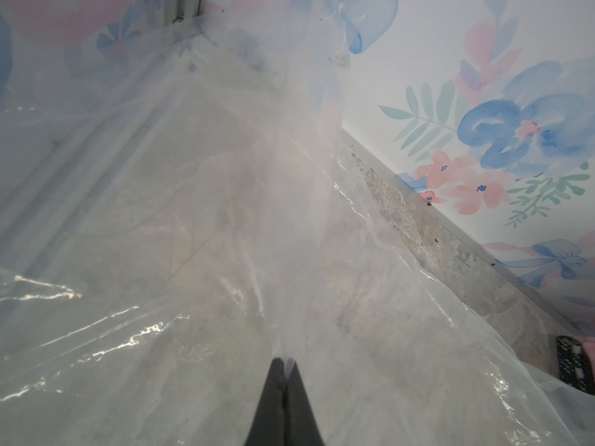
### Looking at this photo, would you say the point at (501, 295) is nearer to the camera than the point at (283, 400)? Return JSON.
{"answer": false}

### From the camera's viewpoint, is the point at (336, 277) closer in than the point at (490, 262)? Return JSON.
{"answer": true}

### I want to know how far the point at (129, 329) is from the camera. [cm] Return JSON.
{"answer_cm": 17.8}

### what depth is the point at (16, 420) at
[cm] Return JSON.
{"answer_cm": 14.0}

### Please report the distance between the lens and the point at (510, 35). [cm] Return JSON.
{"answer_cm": 24.7}

